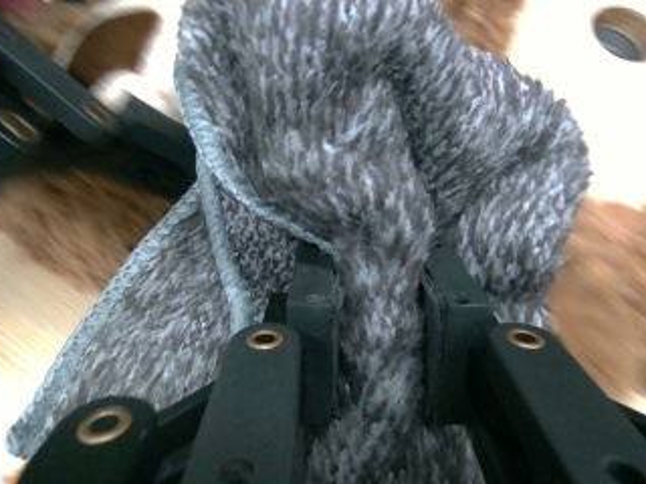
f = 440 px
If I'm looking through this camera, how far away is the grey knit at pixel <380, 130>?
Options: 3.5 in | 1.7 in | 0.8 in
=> 3.5 in
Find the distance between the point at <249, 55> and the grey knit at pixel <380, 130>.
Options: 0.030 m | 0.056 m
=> 0.030 m
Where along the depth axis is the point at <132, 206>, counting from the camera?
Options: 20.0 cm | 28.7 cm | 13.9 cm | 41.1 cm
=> 20.0 cm
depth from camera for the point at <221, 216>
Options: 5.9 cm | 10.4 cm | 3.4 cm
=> 10.4 cm
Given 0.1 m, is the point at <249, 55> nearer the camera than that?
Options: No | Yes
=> Yes
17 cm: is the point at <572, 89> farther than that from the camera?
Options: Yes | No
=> Yes
